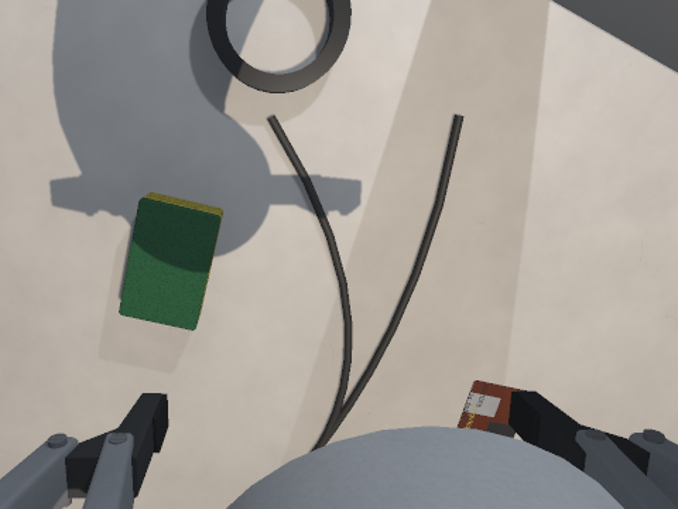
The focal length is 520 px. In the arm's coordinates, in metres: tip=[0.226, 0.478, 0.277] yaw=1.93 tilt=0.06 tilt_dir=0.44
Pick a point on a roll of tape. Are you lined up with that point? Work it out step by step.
Roll of tape: at (280, 81)
Spot straight below the gripper: (290, 231)
Error right in the image ≈ -0.010 m
Error up in the image ≈ 0.114 m
Image right, in the arm's axes = (cos(yaw), sin(yaw)) = (cos(1.93), sin(1.93)) = (-0.352, 0.936)
Image up, in the arm's axes = (-sin(yaw), cos(yaw)) = (-0.936, -0.352)
Move = error right · image right + error up · image up = -0.010 · (-0.352, 0.936) + 0.114 · (-0.936, -0.352) = (-0.103, -0.049) m
New position = tip + move = (0.226, 0.478) + (-0.103, -0.049) = (0.123, 0.429) m
Length of the move = √((-0.103)² + (-0.049)²) = 0.114 m
Lined up (within 0.02 m)? 0.114 ≥ 0.02, so no
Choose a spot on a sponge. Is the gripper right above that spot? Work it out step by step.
Sponge: at (170, 260)
Spot straight below the gripper: (290, 231)
Error right in the image ≈ -0.091 m
Error up in the image ≈ -0.015 m
Image right, in the arm's axes = (cos(yaw), sin(yaw)) = (cos(1.93), sin(1.93)) = (-0.352, 0.936)
Image up, in the arm's axes = (-sin(yaw), cos(yaw)) = (-0.936, -0.352)
Move = error right · image right + error up · image up = -0.091 · (-0.352, 0.936) + (-0.015) · (-0.936, -0.352) = (0.046, -0.080) m
New position = tip + move = (0.226, 0.478) + (0.046, -0.080) = (0.272, 0.398) m
Length of the move = √(0.046² + (-0.080)²) = 0.092 m
Lined up (within 0.02 m)? 0.092 ≥ 0.02, so no
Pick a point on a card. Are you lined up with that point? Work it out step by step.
Card: at (488, 409)
Spot straight below the gripper: (290, 231)
Error right in the image ≈ 0.178 m
Error up in the image ≈ -0.162 m
Image right, in the arm's axes = (cos(yaw), sin(yaw)) = (cos(1.93), sin(1.93)) = (-0.352, 0.936)
Image up, in the arm's axes = (-sin(yaw), cos(yaw)) = (-0.936, -0.352)
Move = error right · image right + error up · image up = 0.178 · (-0.352, 0.936) + (-0.162) · (-0.936, -0.352) = (0.089, 0.224) m
New position = tip + move = (0.226, 0.478) + (0.089, 0.224) = (0.315, 0.702) m
Length of the move = √(0.089² + 0.224²) = 0.241 m
Lined up (within 0.02 m)? 0.241 ≥ 0.02, so no
